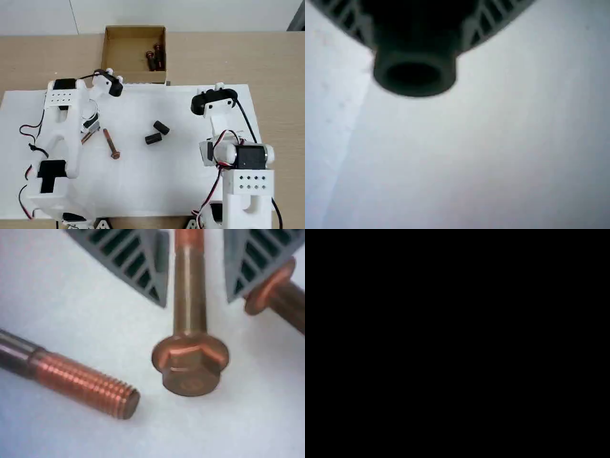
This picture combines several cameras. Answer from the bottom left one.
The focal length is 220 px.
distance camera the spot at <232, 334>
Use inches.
6 inches.
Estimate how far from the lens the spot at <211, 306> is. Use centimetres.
14 centimetres.
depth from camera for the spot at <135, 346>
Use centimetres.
15 centimetres.
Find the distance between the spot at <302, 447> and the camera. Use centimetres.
20 centimetres.
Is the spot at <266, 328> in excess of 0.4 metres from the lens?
No.
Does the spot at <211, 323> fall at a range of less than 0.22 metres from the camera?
Yes.
